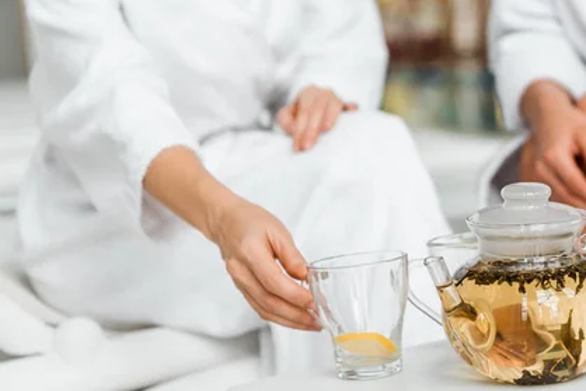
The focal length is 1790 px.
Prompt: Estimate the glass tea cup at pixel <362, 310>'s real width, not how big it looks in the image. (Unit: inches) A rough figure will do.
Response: approx. 3in

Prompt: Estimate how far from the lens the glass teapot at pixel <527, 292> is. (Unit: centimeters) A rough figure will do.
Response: approx. 138cm

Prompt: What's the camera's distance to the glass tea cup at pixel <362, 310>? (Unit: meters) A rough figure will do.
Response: approx. 1.47m

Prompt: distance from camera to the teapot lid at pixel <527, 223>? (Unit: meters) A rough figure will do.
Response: approx. 1.40m

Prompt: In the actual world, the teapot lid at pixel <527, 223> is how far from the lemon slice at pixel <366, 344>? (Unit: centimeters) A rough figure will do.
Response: approx. 19cm

